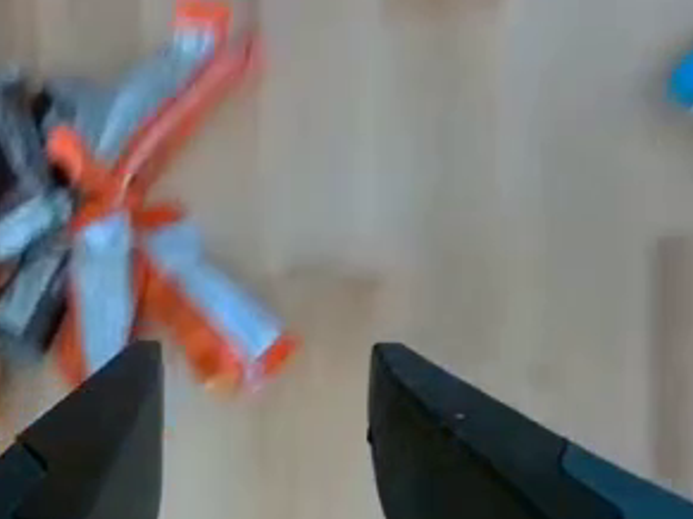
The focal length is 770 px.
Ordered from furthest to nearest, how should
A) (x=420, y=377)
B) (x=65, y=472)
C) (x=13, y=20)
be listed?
(x=13, y=20) > (x=420, y=377) > (x=65, y=472)

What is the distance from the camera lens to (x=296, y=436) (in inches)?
11.29

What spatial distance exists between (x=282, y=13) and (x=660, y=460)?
0.201 meters

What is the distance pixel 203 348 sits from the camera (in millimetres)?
270

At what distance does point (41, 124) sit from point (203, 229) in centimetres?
7.5

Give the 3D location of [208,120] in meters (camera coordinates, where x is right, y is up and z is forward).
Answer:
(-0.053, 0.052, 0.288)

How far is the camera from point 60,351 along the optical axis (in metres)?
0.286

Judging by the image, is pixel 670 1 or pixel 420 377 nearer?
pixel 420 377

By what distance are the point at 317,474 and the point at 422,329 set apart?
6.5 cm

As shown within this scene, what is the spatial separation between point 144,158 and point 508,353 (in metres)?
0.145

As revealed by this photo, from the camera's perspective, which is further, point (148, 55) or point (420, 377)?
point (148, 55)

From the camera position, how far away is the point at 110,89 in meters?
0.279

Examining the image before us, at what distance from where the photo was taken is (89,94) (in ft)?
0.939

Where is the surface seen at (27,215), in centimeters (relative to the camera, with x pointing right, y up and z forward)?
(-11.8, 1.6, 27.1)

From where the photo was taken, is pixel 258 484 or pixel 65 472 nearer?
pixel 65 472

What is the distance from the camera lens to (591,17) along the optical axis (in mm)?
276

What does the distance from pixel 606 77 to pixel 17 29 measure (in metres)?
0.220

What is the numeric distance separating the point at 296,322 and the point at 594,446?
108mm

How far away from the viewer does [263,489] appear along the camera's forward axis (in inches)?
11.35

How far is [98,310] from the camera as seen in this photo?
10.52 inches

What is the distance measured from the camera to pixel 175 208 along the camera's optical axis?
0.948 feet

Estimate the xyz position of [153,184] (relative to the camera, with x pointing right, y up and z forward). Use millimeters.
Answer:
(-74, 29, 288)

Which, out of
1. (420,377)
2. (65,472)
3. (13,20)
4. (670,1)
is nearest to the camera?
(65,472)
